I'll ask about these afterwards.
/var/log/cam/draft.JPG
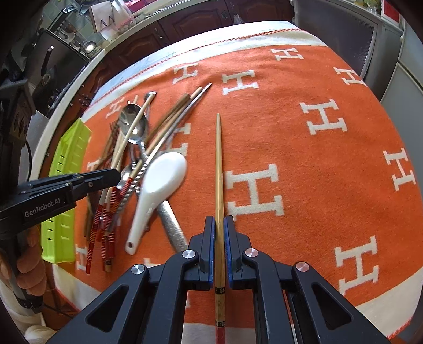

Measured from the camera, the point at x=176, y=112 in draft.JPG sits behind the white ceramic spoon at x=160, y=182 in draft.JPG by 1.8 in.
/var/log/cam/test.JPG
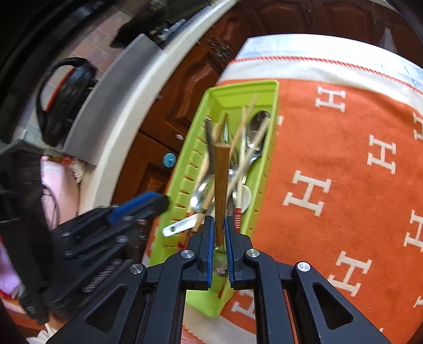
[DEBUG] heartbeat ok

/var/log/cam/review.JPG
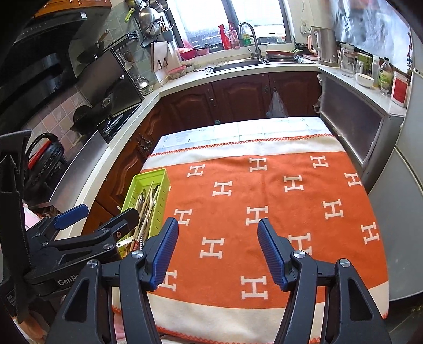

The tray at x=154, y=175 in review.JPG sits 18.3 in from the camera.
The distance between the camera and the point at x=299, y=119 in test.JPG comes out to 7.8 in.
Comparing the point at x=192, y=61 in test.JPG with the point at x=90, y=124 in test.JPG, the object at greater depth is the point at x=192, y=61 in test.JPG.
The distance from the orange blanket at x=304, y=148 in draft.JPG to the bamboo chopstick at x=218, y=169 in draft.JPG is 3.2 in.
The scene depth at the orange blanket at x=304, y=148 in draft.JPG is 5.2 in.
